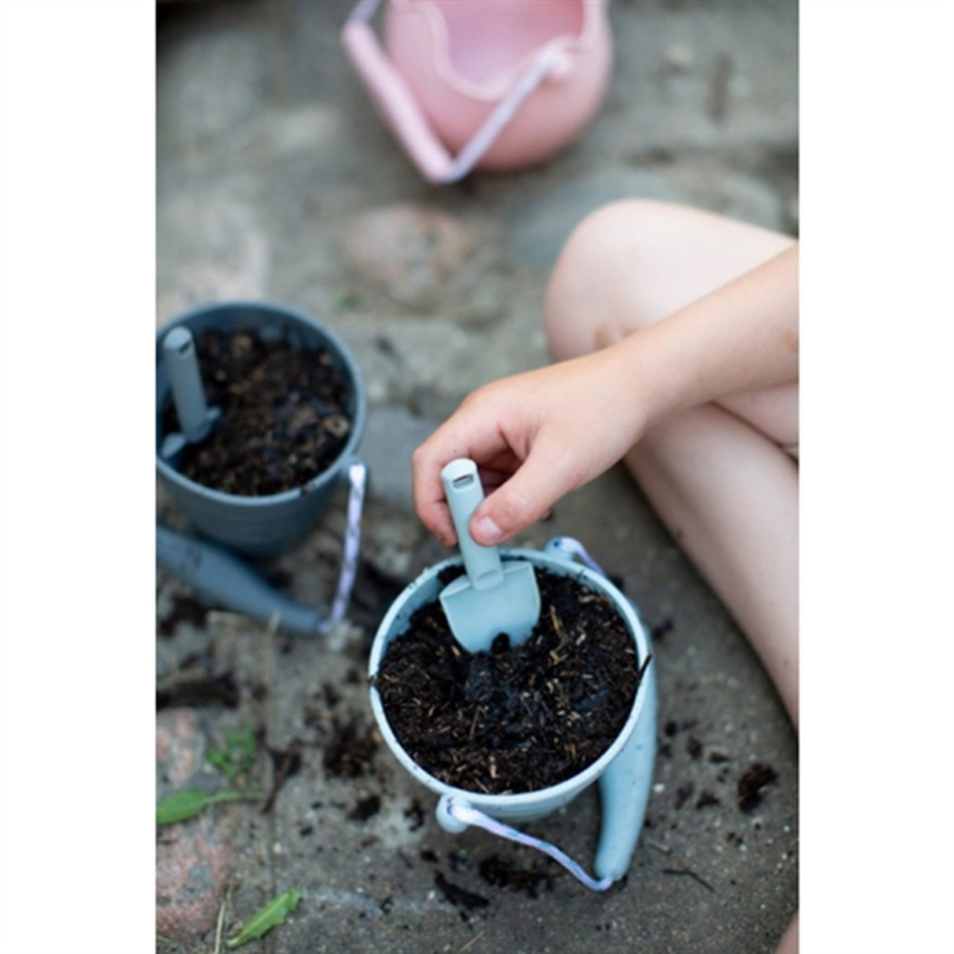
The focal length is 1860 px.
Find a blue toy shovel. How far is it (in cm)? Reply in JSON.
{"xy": [485, 576], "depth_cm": 83.5}
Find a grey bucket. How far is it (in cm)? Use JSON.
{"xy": [272, 509], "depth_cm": 93.6}
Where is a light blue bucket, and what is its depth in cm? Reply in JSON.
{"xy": [609, 769], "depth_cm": 90.1}
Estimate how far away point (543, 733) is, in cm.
82.1
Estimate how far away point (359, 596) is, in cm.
99.9
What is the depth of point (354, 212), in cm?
119.6
